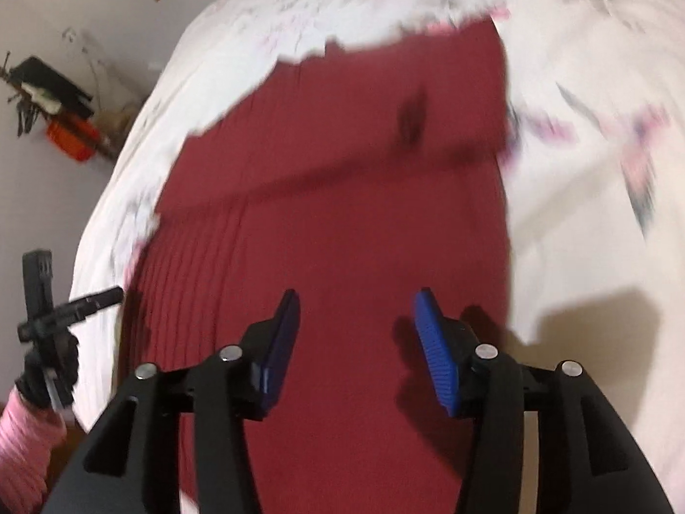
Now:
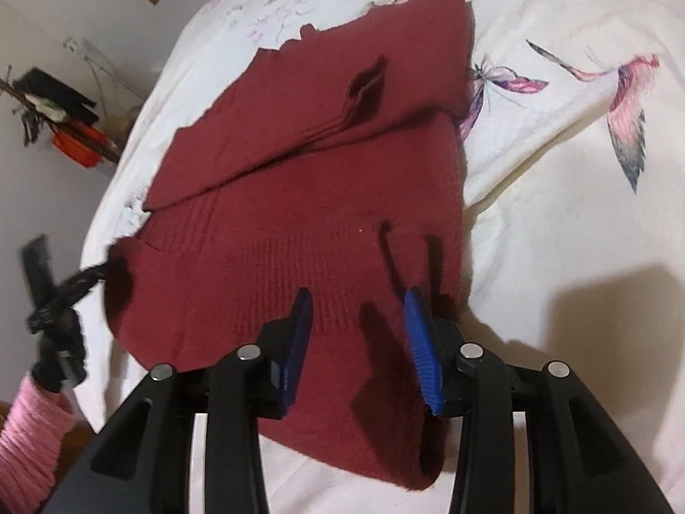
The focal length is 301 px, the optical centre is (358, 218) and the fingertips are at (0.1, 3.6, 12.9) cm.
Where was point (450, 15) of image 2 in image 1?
[488, 52]
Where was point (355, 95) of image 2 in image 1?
[402, 121]
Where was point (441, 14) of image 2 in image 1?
[480, 51]
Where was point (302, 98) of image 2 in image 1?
[338, 117]
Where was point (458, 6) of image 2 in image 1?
[496, 43]
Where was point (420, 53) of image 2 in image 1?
[461, 86]
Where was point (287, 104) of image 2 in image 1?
[321, 121]
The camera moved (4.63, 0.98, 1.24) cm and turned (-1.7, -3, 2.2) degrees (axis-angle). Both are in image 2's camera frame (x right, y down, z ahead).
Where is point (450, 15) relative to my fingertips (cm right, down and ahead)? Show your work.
In image 1: (488, 52)
Lens distortion: too large to triangulate
Depth by eye: about 20.5 cm
Right of the camera: about 7.9 cm
Down from the camera: about -17.3 cm
Offset = (right, down, depth) - fingertips = (7.9, -17.3, 20.5) - (0.1, 3.6, 12.9) = (7.8, -20.9, 7.6) cm
Between the fingers? no
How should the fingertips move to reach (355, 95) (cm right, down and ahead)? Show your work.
In image 1: (402, 121)
Lens distortion: small
Without the rotation = (402, 121) rotated by (1.7, 3, -2.2) degrees = (415, 108)
Disparity in x = 415 - 355 = 60 px
Pixels from centre = 415 - 358 = 57 px
Depth = (focal length * move right - pixels from centre * move ahead) / disparity = (301 * 4.63 - 57 * 1.24) / 60 = (1393.63 - 70.68) / 60 = 1322.95 / 60 = 22.0 cm
Right of the camera: about -0.2 cm
Down from the camera: about -9.6 cm
Offset = (right, down, depth) - fingertips = (-0.2, -9.6, 22.0) - (0.1, 3.6, 12.9) = (-0.3, -13.2, 9.1) cm
Between the fingers? no
